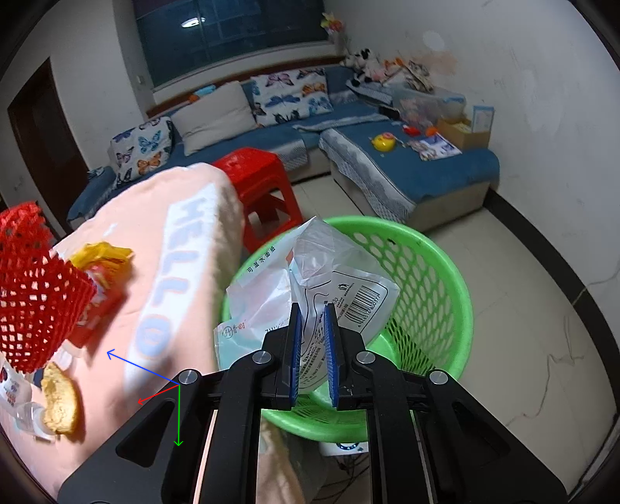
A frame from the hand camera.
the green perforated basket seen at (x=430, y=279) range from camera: 27.7 centimeters
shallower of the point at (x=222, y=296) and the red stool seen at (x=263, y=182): the point at (x=222, y=296)
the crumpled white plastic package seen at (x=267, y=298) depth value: 13.5 centimeters
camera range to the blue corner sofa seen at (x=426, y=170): 89.2 centimeters
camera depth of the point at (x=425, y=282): 28.9 centimeters
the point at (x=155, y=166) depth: 142.5 centimeters
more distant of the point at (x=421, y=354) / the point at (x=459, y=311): the point at (x=421, y=354)
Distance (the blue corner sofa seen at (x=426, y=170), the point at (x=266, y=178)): 65.7 centimeters
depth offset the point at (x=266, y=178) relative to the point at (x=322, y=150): -56.5 centimeters
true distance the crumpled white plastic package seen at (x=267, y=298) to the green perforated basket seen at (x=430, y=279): 22.7 centimeters
